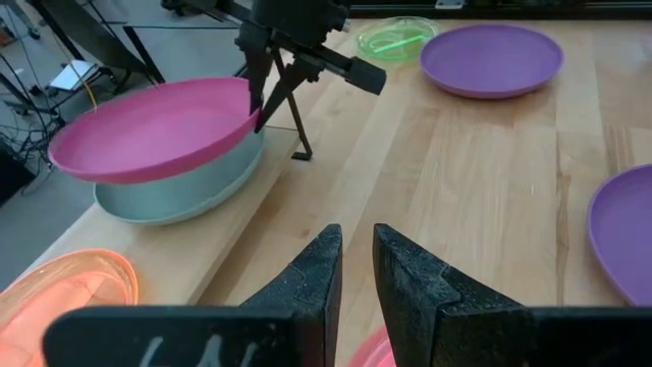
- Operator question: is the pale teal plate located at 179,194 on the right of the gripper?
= No.
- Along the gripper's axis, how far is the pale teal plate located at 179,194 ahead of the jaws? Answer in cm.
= 23.5
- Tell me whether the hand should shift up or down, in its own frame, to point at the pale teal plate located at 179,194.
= down
